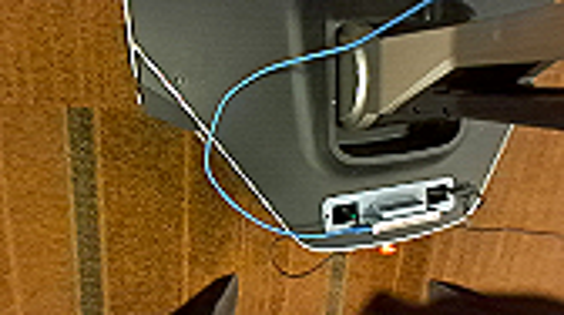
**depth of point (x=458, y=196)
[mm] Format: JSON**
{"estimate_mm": 456}

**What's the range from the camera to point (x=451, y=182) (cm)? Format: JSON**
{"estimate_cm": 45.2}

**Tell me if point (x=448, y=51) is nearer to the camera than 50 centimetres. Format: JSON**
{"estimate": true}

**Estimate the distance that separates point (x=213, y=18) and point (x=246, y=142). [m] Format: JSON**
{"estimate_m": 0.145}

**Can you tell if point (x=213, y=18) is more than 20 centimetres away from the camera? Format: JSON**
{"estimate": true}

